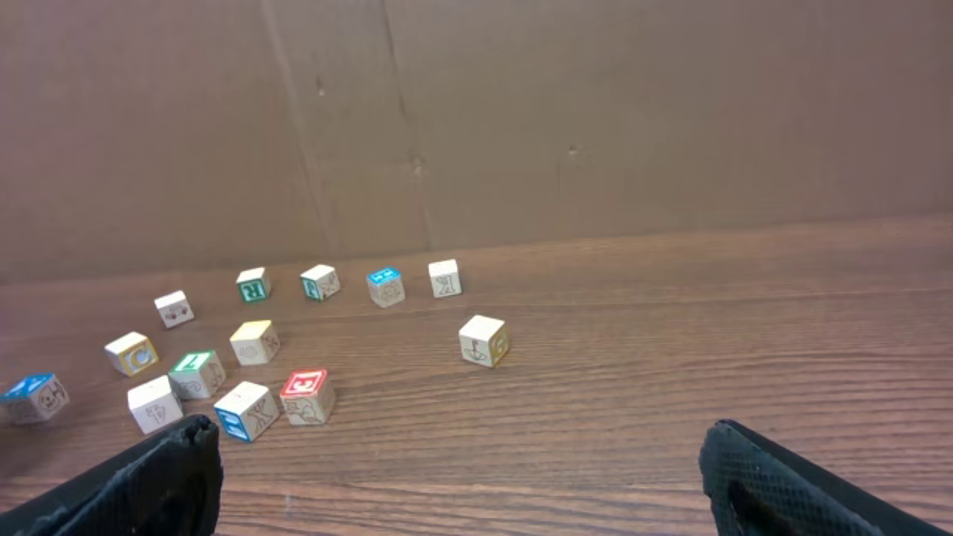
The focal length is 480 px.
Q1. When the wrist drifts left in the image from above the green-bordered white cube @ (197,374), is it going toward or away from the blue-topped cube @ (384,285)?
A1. away from

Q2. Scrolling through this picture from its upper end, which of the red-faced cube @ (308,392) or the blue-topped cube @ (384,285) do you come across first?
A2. the blue-topped cube

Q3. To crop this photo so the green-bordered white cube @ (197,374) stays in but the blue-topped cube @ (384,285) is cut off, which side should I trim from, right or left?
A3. right

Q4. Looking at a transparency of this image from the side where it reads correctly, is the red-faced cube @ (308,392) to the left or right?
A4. left

